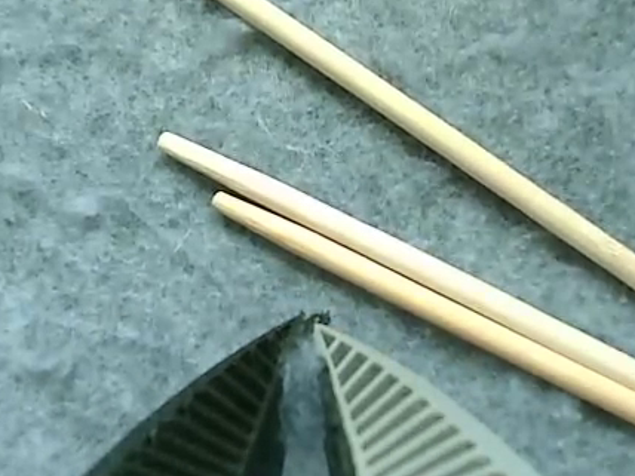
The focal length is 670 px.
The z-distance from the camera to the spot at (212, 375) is 110 millimetres.
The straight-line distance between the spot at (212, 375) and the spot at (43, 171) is 65 millimetres.
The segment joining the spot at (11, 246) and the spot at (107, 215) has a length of 22 millimetres.
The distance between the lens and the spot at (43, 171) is 145 millimetres.
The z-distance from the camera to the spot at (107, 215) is 142 millimetres.
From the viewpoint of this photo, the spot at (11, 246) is 144 millimetres away.
